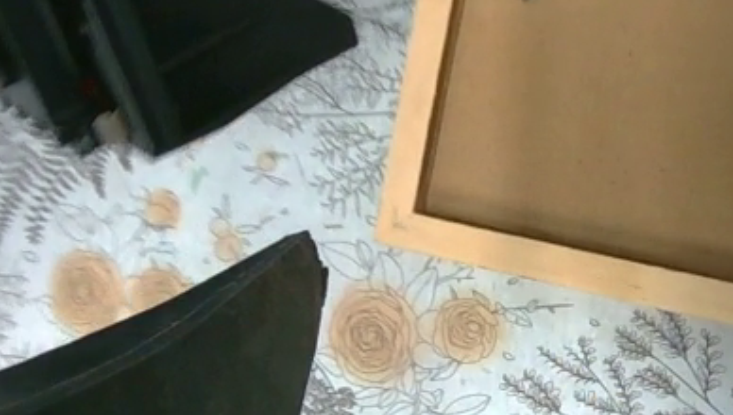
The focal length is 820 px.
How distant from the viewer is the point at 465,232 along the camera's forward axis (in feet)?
1.01

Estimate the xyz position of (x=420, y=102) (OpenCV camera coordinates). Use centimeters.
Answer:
(2.1, -4.1, 31.7)

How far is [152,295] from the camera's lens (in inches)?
15.74

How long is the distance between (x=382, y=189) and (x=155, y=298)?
133mm

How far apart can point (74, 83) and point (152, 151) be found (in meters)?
0.03

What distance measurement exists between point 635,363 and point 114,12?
0.21m

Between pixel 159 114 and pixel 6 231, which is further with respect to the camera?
pixel 6 231

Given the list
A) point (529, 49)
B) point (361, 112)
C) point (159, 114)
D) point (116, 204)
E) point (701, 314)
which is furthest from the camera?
point (116, 204)

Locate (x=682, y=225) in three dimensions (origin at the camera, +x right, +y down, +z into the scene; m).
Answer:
(0.114, 0.007, 0.280)

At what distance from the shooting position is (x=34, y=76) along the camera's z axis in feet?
0.76

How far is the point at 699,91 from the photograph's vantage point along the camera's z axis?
10.88 inches

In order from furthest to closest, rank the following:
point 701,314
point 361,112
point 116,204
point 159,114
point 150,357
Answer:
point 116,204, point 361,112, point 701,314, point 159,114, point 150,357

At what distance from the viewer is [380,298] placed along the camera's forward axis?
348mm

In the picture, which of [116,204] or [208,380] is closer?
[208,380]

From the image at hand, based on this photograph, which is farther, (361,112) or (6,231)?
(6,231)

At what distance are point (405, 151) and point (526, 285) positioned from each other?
0.232 feet

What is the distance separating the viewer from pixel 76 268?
0.42 metres

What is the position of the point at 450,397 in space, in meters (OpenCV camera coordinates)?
(0.035, 0.076, 0.335)

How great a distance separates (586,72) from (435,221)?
0.08 metres

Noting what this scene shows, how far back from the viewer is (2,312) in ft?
1.44

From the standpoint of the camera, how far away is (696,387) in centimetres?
29.0

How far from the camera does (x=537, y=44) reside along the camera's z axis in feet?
1.00

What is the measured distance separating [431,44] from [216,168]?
0.398ft
